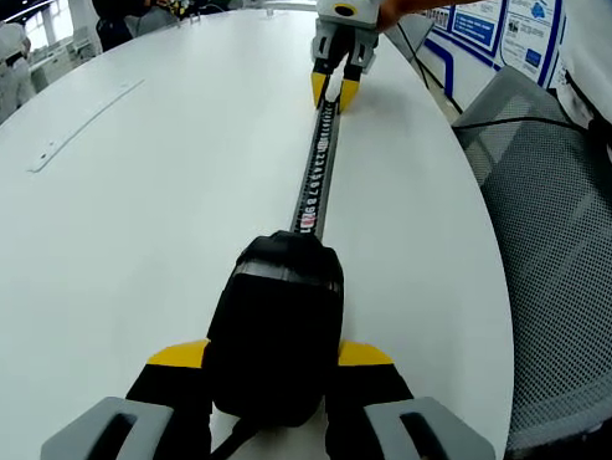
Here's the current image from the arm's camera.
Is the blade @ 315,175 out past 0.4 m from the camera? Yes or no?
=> no
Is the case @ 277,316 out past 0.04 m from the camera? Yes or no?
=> yes
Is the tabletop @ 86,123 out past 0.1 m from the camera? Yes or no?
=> yes
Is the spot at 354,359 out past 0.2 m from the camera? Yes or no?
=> no
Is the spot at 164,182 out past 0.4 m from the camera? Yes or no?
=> no
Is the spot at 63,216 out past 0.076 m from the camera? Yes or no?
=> yes
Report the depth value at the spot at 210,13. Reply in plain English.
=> Close to 1.268 m.
